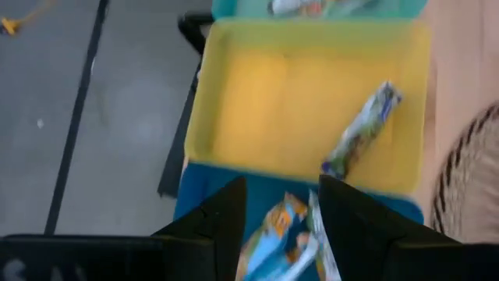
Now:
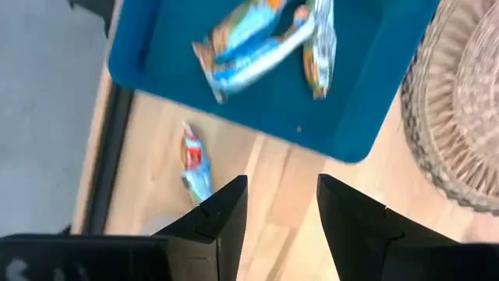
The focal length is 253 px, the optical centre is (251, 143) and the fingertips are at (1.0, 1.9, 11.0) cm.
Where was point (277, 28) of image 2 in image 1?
[287, 245]
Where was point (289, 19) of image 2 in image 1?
[294, 242]
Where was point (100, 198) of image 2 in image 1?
out of view
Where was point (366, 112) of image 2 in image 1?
out of view
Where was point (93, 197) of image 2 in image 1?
out of view
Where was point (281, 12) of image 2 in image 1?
[286, 235]
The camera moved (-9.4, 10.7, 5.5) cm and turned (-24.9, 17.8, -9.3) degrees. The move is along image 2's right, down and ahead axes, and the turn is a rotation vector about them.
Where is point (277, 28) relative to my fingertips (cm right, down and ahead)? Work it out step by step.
Match in image 1: (287, 245)
Lens distortion: small
Without the rotation = (287, 245) rotated by (24.9, -17.8, 9.3) degrees = (200, 128)
Parallax in y = 128 - 28 = 100 px
Pixels from centre = 128 - 143 = -15 px
Depth = (focal length * move down - pixels from centre * move ahead) / parallax = (253 * 10.7 - (-15) * 5.5) / 100 = (2707.1 - (-82.5)) / 100 = 2789.6 / 100 = 27.9 cm
Right of the camera = (x - centre x) * depth / focal length = (277 - 251) * 27.9 / 253 = 2.9 cm
Down from the camera = (y - centre y) * depth / focal length = (28 - 143) * 27.9 / 253 = -12.7 cm
Offset = (right, down, depth) - fingertips = (2.9, -12.7, 27.9) - (1.0, 1.9, 11.0) = (1.9, -14.6, 16.9) cm
Would the fingertips close on that exact spot? no
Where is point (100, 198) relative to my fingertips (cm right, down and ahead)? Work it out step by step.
Match in image 1: out of view, so can't triangulate
Depth ~ 28.9 cm
Right of the camera ~ -17.4 cm
Down from the camera ~ 6.4 cm
Offset = (right, down, depth) - fingertips = (-17.4, 6.4, 28.9) - (1.0, 1.9, 11.0) = (-18.4, 4.5, 17.9) cm
Would the fingertips close on that exact spot? no
